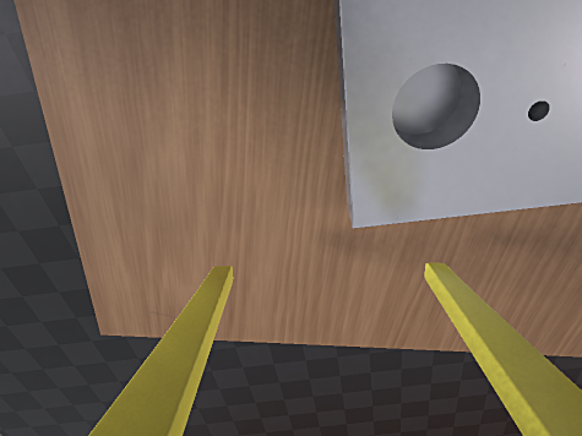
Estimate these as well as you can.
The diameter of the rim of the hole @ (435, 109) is 30mm.
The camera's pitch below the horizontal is 55°.
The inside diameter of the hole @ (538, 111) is 7mm.
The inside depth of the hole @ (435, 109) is 15mm.
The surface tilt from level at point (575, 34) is 0°.
